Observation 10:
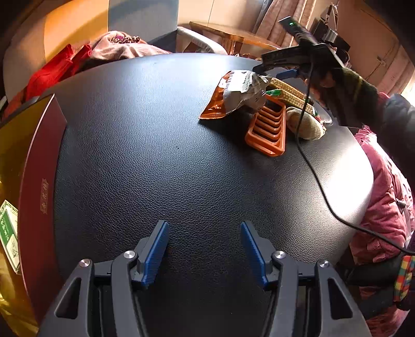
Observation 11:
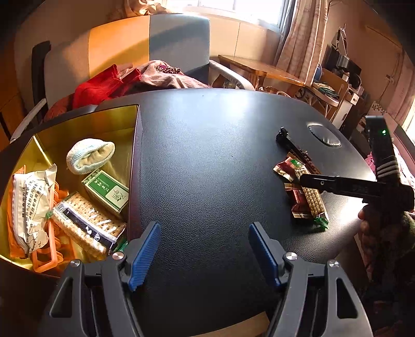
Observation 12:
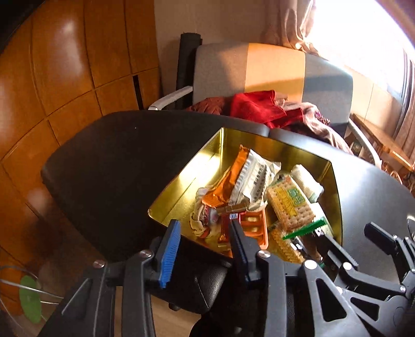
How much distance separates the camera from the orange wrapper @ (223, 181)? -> Estimated at 0.213 m.
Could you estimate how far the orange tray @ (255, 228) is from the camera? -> That's 0.200 m.
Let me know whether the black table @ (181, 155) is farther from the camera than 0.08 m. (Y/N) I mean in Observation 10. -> Y
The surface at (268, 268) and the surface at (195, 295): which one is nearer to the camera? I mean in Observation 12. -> It looks like the surface at (268, 268) is nearer.
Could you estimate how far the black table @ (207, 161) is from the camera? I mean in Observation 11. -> Around 0.252 m.
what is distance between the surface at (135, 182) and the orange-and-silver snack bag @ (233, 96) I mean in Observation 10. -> Around 0.149 m.
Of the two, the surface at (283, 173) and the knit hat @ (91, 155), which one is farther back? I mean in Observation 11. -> The surface at (283, 173) is the farther one.
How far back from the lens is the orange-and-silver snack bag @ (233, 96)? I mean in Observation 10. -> Around 0.173 m.
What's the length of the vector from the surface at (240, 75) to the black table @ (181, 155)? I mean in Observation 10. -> Roughly 0.143 m in a straight line.
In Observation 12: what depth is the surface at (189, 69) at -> 0.988 m, roughly.
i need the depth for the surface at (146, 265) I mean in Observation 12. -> Its depth is about 0.070 m.
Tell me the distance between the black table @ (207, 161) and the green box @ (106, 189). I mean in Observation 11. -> It comes to 0.156 m.
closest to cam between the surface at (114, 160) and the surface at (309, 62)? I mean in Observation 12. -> I'd say the surface at (114, 160).
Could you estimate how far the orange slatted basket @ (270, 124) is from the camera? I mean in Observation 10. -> Close to 0.202 m.
